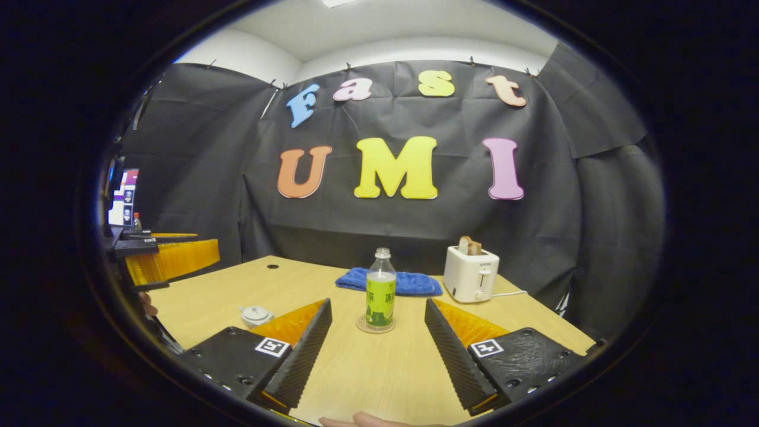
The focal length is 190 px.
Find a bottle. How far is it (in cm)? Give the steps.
Pixel: (380, 289)
Edges: (366, 287), (395, 288)
Apparent span = sqrt((395 - 366)^2 + (288 - 287)^2) = 29 px
Actual span ≈ 5.7 cm
Depth = focal length * actual span / apparent span = 190 * 5.7 / 29 = 37.3 cm
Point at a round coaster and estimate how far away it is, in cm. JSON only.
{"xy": [376, 330], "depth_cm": 36.1}
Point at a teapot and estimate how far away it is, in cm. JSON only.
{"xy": [255, 315], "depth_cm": 24.8}
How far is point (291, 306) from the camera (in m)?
0.43
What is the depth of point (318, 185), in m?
0.86
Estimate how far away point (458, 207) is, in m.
0.70
